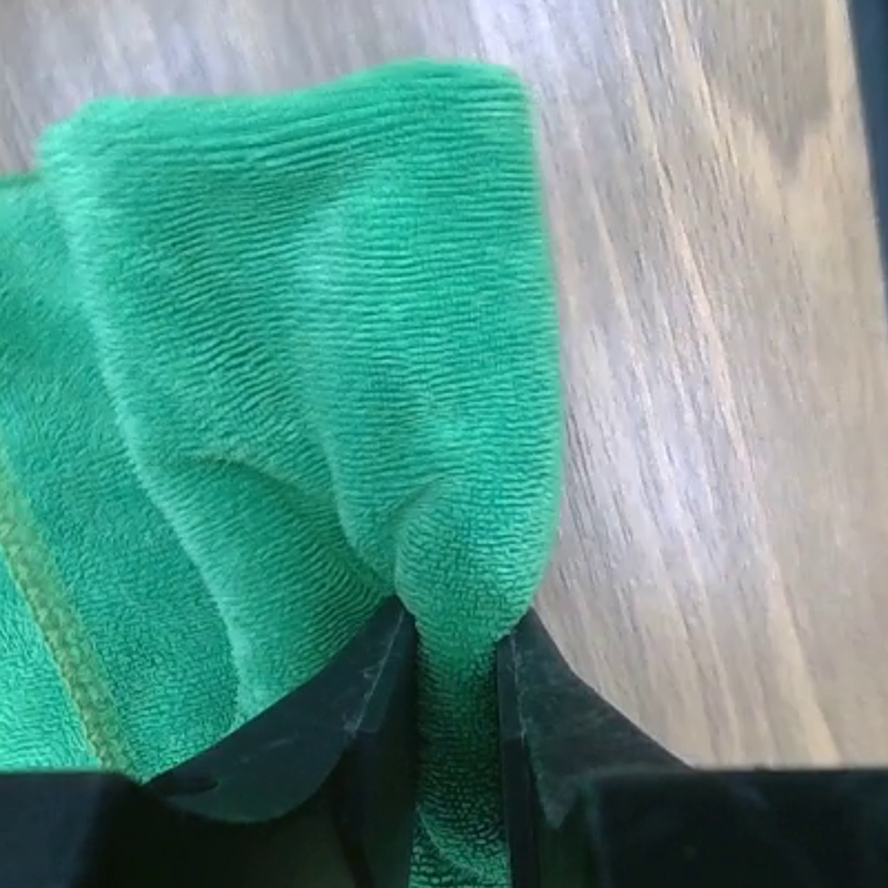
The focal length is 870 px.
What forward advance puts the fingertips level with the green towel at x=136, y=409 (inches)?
0.8
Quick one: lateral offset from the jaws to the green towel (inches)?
left 2.0
